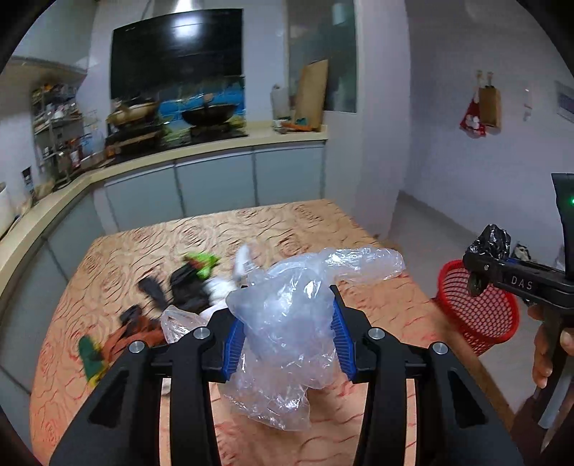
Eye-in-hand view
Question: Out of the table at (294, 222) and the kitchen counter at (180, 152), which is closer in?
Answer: the table

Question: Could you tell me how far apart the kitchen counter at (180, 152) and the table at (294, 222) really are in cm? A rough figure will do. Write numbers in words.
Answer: sixty-seven centimetres

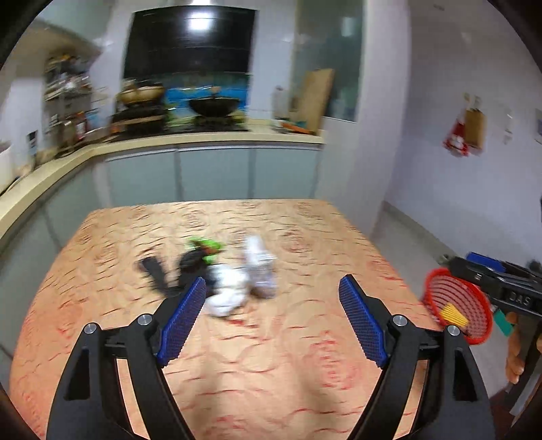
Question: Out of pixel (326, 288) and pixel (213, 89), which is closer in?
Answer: pixel (326, 288)

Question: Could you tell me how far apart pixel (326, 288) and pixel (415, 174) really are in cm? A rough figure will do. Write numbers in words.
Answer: two hundred sixteen centimetres

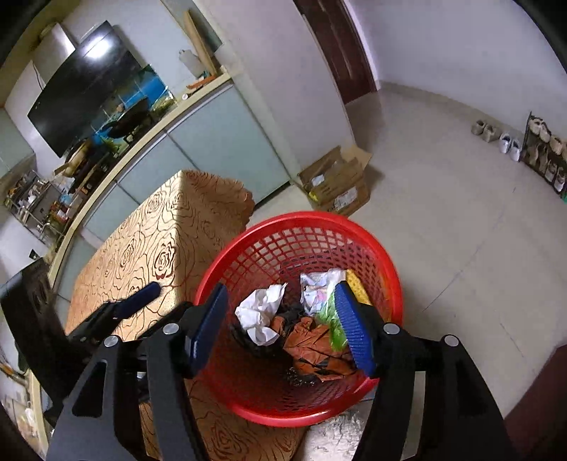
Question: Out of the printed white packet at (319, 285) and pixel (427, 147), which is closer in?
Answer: the printed white packet at (319, 285)

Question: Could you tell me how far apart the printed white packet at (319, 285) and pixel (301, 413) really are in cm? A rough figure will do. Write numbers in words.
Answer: fourteen centimetres

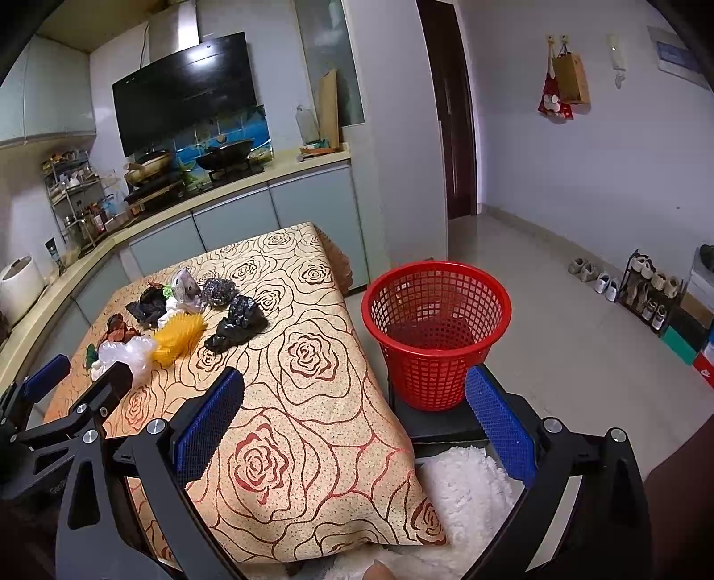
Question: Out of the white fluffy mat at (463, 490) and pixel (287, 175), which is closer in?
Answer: the white fluffy mat at (463, 490)

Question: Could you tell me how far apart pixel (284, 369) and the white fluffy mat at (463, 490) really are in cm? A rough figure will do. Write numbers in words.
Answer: twenty-five centimetres

